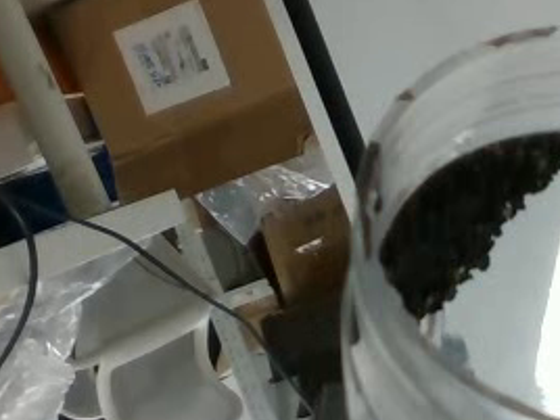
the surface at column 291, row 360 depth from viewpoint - 1.77 meters.
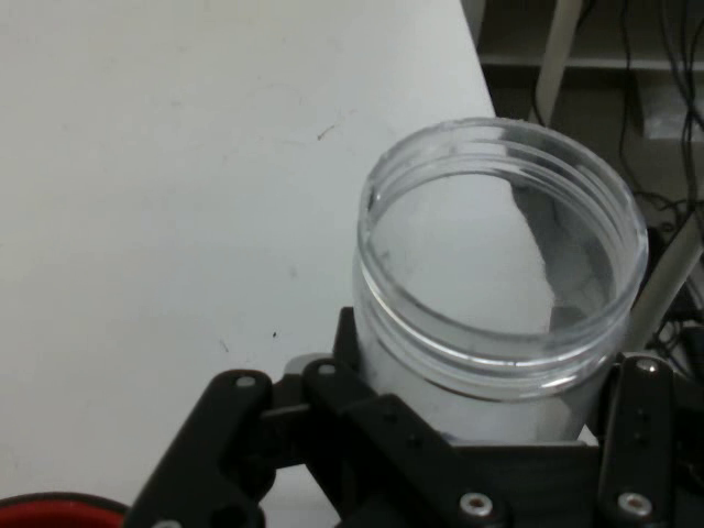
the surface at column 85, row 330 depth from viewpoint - 0.40 meters.
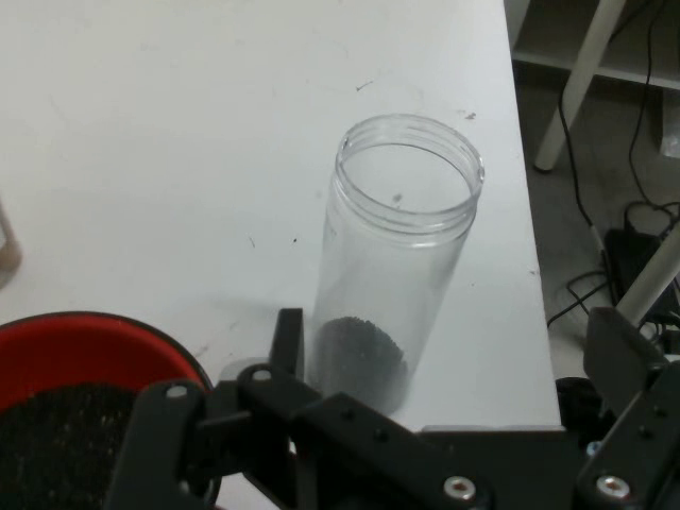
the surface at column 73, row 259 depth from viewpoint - 0.43 meters.
